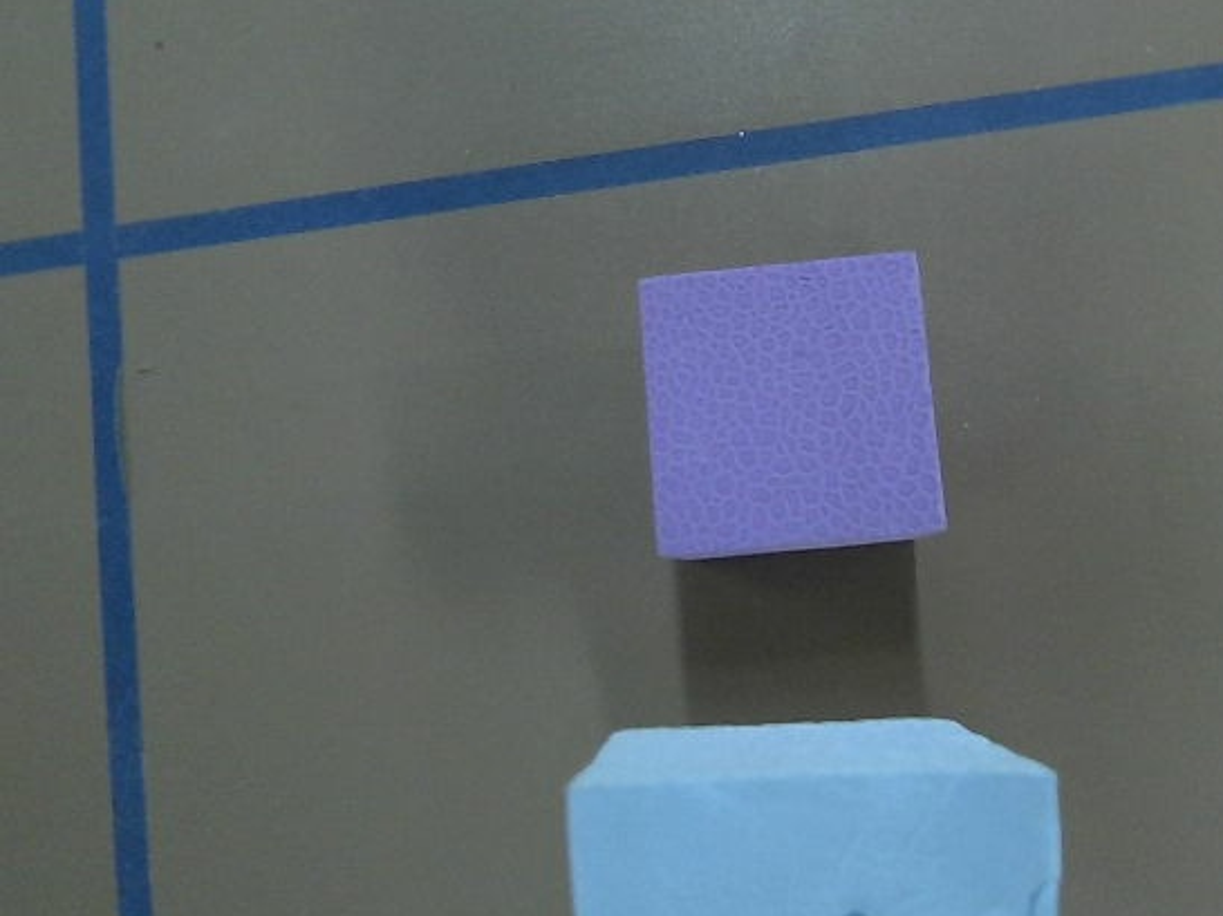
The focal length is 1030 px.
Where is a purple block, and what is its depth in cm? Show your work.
Location: (789, 370)
Opposite edges: (775, 265), (803, 548)
Span in the image = √((803 − 775)² + (548 − 265)²) = 284 px
Physical span ≈ 6.1 cm
Distance from the camera = focal length × physical span ÷ span in the image = 1030 × 6.1 ÷ 284 = 22.1 cm
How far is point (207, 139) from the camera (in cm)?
30.0
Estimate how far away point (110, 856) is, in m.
0.283
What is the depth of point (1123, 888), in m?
0.264
